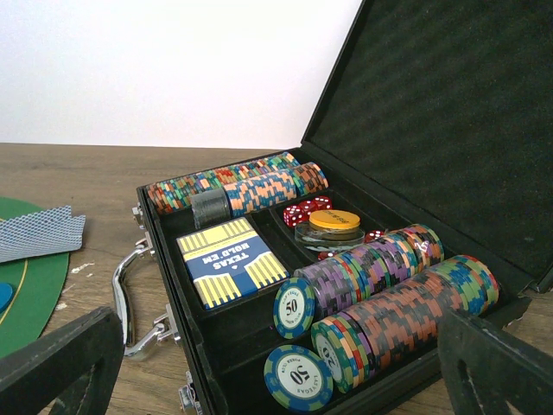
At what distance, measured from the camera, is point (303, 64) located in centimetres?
44.7

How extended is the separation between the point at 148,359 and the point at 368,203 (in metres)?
0.23

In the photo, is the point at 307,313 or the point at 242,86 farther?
the point at 242,86

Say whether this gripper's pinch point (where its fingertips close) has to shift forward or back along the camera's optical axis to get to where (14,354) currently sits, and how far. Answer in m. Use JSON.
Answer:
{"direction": "back", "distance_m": 0.031}

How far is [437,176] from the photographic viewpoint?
0.29 metres

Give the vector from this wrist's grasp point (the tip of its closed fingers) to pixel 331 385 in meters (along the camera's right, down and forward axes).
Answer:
(0.030, 0.065, 0.092)

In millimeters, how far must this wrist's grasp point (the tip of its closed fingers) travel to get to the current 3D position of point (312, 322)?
130

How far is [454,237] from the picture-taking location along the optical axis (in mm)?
259

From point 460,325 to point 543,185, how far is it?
8.01 inches

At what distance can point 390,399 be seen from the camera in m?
0.18

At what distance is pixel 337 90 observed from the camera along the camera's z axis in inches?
16.13

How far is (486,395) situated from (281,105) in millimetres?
449

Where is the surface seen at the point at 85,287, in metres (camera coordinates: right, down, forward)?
(-0.163, 0.069, 0.288)

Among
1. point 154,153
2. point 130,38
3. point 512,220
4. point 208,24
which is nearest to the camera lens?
point 512,220

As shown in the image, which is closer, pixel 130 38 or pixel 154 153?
pixel 130 38

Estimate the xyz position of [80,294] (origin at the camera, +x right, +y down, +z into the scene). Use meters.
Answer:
(-0.163, 0.073, 0.281)

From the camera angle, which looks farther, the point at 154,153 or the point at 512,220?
the point at 154,153

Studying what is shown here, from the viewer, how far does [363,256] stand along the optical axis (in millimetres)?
234

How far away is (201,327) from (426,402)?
0.14m

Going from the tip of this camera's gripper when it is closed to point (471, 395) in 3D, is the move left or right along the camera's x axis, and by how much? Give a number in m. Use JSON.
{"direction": "right", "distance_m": 0.045}

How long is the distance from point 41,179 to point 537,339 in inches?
23.08

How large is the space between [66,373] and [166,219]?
0.27 meters

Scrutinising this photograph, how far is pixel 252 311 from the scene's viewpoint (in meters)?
0.24

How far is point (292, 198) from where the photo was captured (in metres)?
0.35

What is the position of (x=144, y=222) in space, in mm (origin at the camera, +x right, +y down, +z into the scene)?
(-127, 15, 328)

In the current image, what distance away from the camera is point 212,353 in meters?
0.21

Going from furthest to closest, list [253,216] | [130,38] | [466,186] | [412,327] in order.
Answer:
[130,38], [253,216], [466,186], [412,327]
